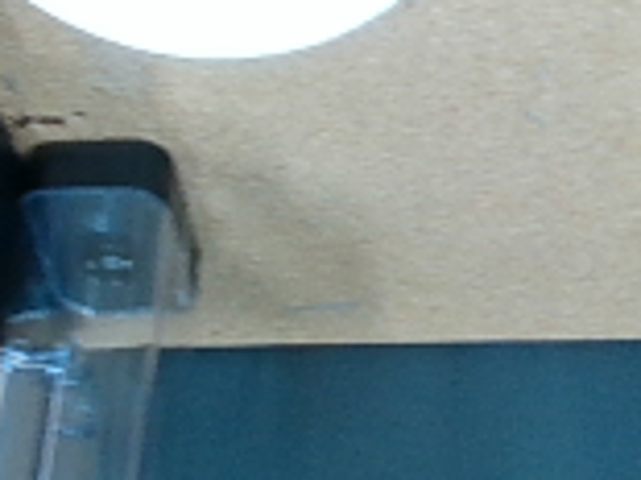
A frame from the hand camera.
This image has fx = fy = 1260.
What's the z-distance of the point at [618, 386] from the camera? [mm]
760 mm
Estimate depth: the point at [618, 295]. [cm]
73.1 cm
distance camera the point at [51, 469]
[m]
0.486 m
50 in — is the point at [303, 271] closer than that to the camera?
yes
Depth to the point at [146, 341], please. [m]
0.577 m
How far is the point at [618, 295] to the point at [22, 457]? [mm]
378 mm
